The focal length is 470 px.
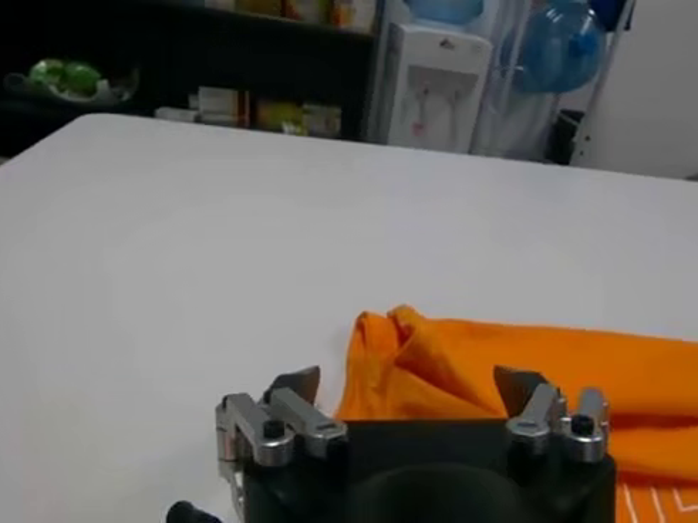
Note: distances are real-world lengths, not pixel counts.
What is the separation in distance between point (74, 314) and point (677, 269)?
483 mm

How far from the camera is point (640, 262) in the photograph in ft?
1.366

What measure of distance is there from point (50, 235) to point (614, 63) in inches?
85.28

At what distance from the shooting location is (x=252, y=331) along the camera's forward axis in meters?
0.279

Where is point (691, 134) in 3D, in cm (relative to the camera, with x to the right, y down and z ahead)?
(158.7, -59.1, 201.8)

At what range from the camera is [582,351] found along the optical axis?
0.913ft

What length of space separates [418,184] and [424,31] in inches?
43.63

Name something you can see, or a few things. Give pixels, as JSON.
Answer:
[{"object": "white lettering", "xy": [685, 503]}]

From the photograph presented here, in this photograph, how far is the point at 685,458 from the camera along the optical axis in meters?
0.216

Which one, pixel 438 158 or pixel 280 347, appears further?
pixel 438 158

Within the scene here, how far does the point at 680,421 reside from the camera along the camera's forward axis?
0.241 m

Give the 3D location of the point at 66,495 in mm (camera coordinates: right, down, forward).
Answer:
(-108, 90, 187)

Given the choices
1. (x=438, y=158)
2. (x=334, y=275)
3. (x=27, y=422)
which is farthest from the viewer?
(x=438, y=158)

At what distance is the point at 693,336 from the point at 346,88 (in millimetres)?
1714

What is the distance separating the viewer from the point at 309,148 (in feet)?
1.905

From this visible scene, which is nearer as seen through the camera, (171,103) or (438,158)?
(438,158)

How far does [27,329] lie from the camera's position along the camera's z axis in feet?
0.863

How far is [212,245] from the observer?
358mm
